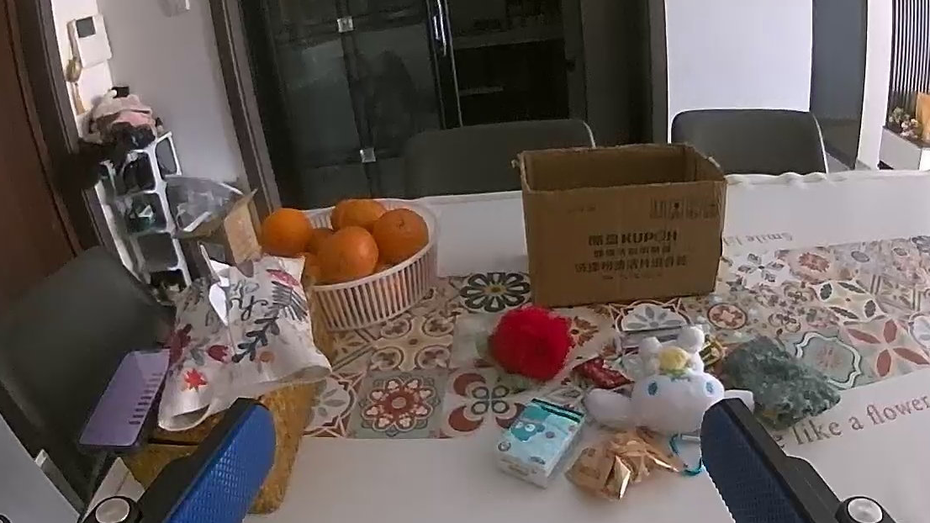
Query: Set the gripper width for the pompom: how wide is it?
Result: 7.7 cm
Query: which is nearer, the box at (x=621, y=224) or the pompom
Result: the pompom
